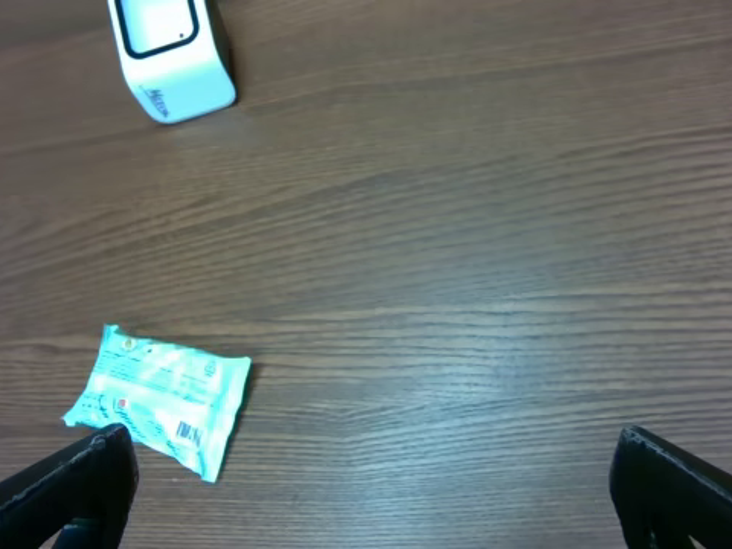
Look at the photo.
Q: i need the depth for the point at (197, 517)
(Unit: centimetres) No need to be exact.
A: 35 cm
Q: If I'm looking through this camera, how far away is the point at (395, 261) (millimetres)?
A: 389 mm
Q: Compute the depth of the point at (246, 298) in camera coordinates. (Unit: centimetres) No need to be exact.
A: 40 cm
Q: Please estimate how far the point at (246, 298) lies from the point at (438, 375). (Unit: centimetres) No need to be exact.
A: 17 cm
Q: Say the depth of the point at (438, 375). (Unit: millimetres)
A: 350 mm
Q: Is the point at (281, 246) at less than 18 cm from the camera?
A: no
